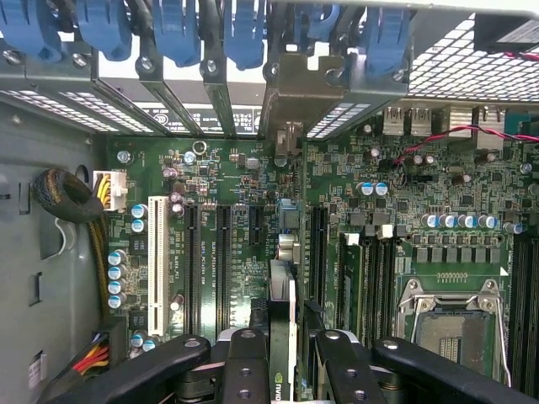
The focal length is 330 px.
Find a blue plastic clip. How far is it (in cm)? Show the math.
Position in the image: (245, 29)
Edges: (223, 35), (263, 35)
Size in the image = 263 − 223 = 40 px
True size ≈ 1.1 cm
Depth = focal length × true size / size in the image = 330 × 1.1 / 40 = 9.1 cm
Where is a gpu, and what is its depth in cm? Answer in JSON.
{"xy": [282, 312], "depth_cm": 13.2}
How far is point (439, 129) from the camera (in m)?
0.204
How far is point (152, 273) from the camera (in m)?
0.205
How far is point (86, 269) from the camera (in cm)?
19.8
